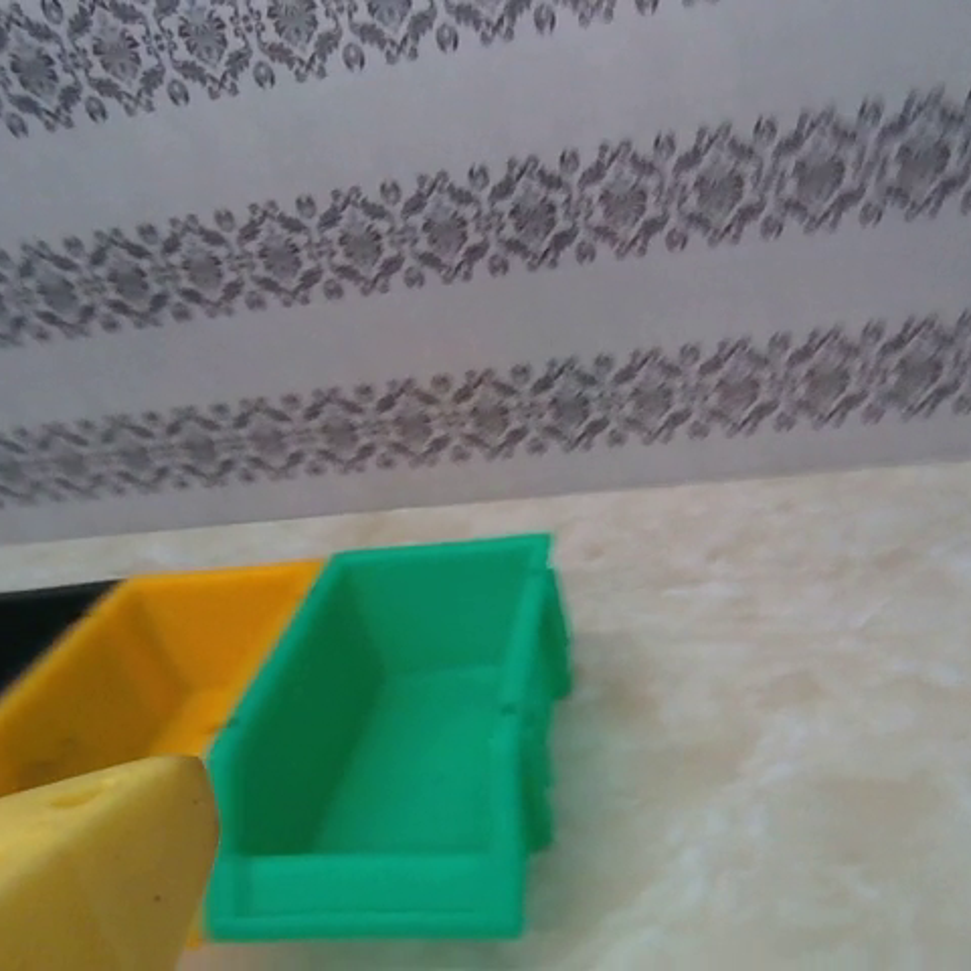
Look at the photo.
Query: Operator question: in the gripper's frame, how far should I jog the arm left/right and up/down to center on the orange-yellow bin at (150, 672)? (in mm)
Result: left: 246, down: 203
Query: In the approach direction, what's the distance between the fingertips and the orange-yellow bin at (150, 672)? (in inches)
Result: 10.9
